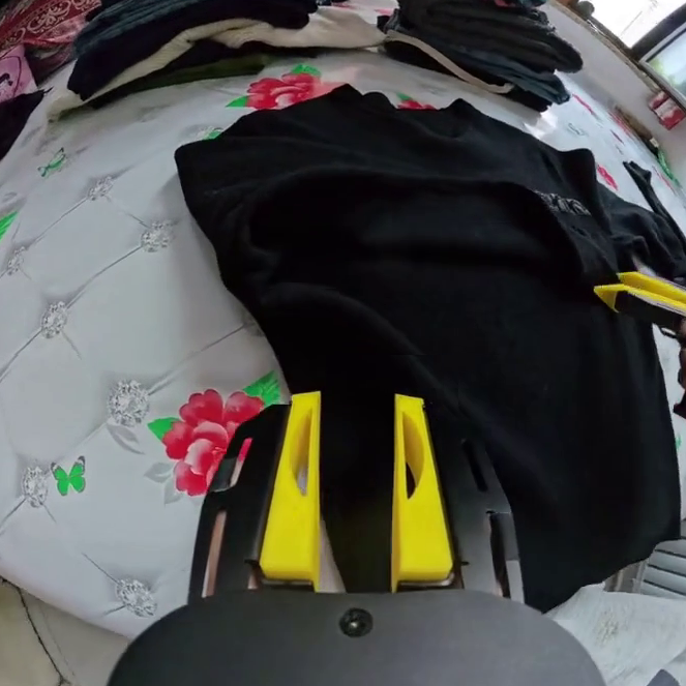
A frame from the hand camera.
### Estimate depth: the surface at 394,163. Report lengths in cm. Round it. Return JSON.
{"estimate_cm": 23}

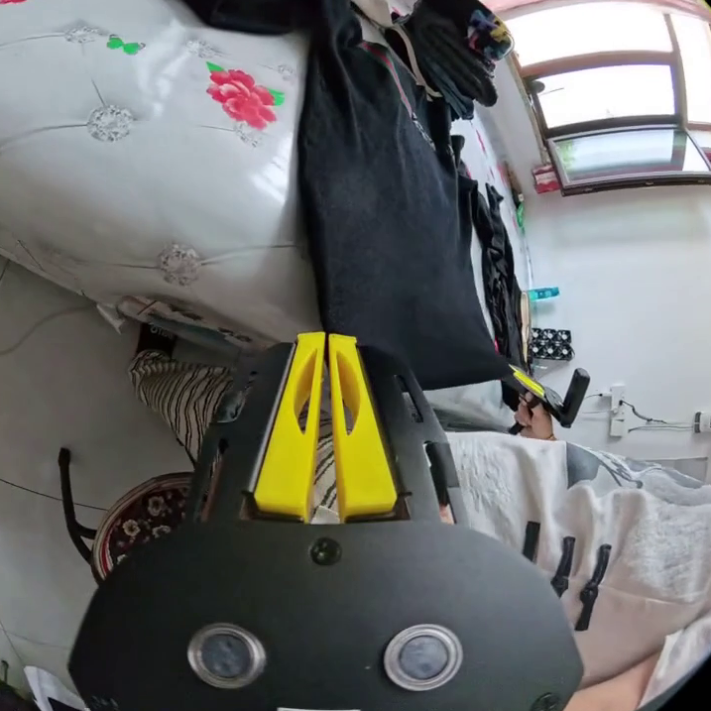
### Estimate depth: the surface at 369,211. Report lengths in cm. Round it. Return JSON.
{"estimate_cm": 26}

